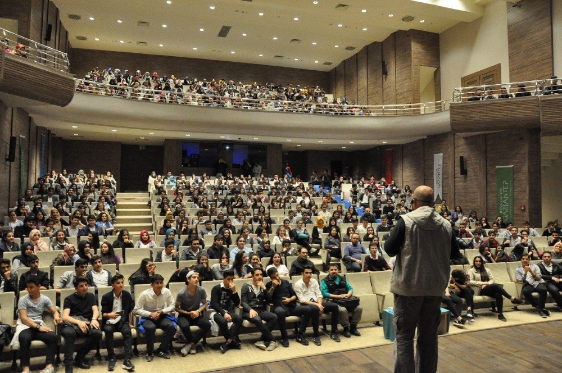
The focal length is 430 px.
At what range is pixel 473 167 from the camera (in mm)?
13422

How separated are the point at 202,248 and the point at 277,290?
249 centimetres

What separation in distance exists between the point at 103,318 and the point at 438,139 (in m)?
13.1

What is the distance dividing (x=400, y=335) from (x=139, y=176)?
1701 centimetres

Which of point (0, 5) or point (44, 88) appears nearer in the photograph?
point (44, 88)

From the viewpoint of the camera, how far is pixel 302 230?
28.8ft

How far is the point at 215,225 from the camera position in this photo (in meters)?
9.10

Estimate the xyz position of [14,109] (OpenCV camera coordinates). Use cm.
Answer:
(-640, -186, 1030)

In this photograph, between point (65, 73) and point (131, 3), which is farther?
point (131, 3)

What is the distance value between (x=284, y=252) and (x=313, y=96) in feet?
35.7

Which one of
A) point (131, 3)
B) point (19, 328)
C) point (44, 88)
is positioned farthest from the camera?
point (131, 3)

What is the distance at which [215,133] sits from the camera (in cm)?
1534

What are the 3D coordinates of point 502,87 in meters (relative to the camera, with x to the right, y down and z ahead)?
(6.76, -3.02, 13.09)

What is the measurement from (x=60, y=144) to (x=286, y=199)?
9.64m

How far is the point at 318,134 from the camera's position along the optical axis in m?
15.6

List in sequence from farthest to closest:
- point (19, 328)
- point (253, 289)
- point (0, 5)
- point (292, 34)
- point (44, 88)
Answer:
point (292, 34), point (0, 5), point (44, 88), point (253, 289), point (19, 328)

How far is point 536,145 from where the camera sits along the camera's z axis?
1161cm

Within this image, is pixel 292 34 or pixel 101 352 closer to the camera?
pixel 101 352

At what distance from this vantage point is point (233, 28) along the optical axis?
16156mm

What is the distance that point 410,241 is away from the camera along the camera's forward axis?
244cm

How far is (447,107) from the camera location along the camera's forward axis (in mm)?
15133

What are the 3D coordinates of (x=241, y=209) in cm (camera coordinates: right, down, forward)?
(-93, 54, 1023)

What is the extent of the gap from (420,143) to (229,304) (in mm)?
12362
